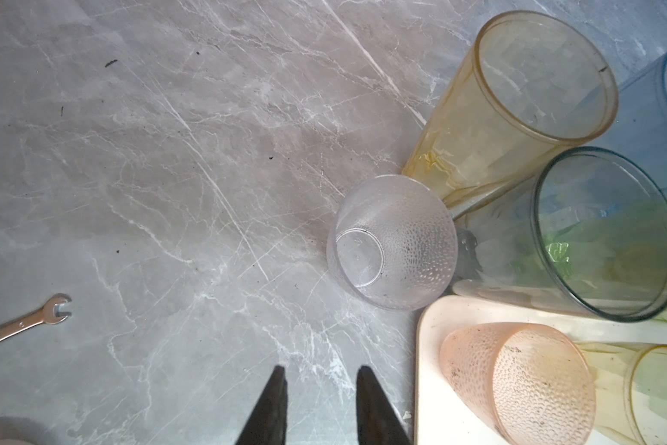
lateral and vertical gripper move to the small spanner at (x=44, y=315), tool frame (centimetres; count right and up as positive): (-21.0, -7.4)
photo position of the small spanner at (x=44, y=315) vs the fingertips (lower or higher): higher
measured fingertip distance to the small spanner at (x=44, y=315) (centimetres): 24.7
